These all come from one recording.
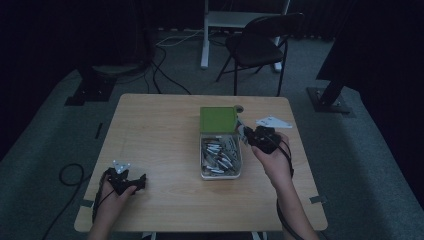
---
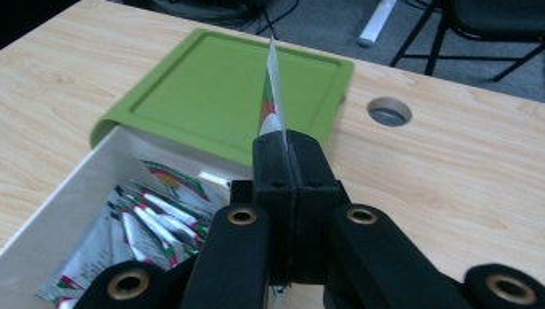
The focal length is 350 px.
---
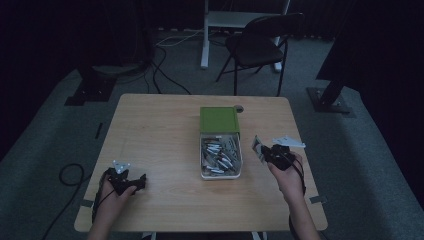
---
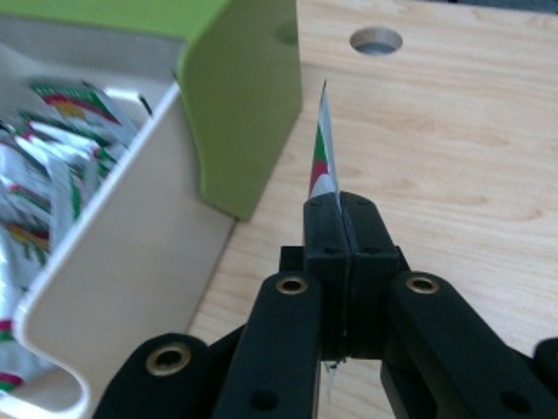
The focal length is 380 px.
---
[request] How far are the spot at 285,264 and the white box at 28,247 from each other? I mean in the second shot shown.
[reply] The distance from the spot at 285,264 to the white box at 28,247 is 17.7 cm.
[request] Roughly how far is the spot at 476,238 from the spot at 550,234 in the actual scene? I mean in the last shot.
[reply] Measured in 3D, the distance from the spot at 476,238 to the spot at 550,234 is 4.5 cm.
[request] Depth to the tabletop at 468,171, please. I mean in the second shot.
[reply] The camera depth at the tabletop at 468,171 is 36.0 cm.
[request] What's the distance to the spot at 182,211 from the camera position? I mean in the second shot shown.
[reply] Along the camera's viewing axis, the spot at 182,211 is 23.9 cm out.
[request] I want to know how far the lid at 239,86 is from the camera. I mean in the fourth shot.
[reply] The camera sees the lid at 239,86 at a depth of 19.1 cm.
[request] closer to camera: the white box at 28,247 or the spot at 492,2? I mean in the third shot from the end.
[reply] In the comparison between the white box at 28,247 and the spot at 492,2, the closer to the camera is the white box at 28,247.
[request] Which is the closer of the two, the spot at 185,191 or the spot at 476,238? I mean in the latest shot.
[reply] Depth-wise, of the spot at 185,191 and the spot at 476,238, the nearer is the spot at 185,191.
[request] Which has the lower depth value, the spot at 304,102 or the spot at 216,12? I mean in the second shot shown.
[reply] When the spot at 304,102 and the spot at 216,12 are compared by distance to the camera, the closer is the spot at 304,102.
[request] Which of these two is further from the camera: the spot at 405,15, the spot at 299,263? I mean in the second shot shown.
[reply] Measured from the camera, the farther of the spot at 405,15 and the spot at 299,263 is the spot at 405,15.
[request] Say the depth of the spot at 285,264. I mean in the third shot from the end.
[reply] Looking through the camera, the spot at 285,264 is about 8.4 cm away.
